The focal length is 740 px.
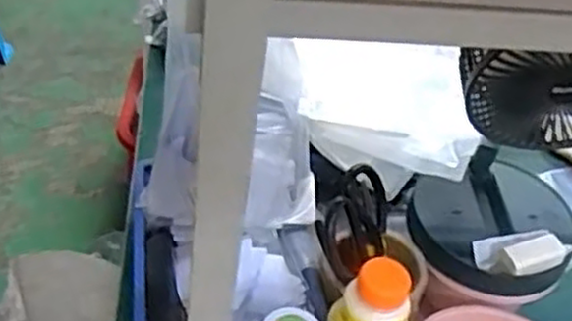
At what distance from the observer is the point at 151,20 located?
3.687 ft

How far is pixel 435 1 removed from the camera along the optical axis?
0.375 meters

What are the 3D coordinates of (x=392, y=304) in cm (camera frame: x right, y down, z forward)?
(8.2, 11.3, 58.6)

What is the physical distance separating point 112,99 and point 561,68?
5.365 feet

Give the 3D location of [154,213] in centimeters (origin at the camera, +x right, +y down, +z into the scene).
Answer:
(-13.7, 5.5, 75.7)

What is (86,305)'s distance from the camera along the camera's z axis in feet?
3.426

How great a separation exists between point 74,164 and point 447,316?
4.672 ft

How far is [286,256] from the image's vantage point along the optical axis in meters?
0.753

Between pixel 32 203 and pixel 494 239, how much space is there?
4.330 ft

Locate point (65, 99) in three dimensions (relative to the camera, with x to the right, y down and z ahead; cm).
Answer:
(-64.0, -17.6, 209.2)

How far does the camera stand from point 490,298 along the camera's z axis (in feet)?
2.453

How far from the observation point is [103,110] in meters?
2.057

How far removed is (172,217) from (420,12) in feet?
1.411

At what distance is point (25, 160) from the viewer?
6.264 feet

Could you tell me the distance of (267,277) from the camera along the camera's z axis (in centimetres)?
72.2

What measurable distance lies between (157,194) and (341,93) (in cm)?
23.8

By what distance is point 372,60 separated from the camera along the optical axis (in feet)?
2.683

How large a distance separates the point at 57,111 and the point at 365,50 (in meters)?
1.436
